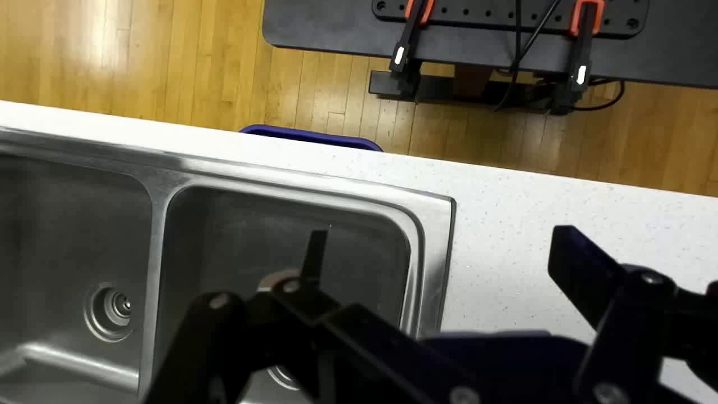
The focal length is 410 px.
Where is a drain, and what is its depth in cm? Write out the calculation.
Position in the image: (108, 306)
Edge pixels: (107, 283), (107, 341)
Size in the image = 341 − 283 = 58 px
True size ≈ 11.1 cm
Depth = focal length × true size ÷ size in the image = 410 × 11.1 ÷ 58 = 78.5 cm
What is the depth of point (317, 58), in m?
1.43
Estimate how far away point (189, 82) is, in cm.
154.2
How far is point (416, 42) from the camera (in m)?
0.49
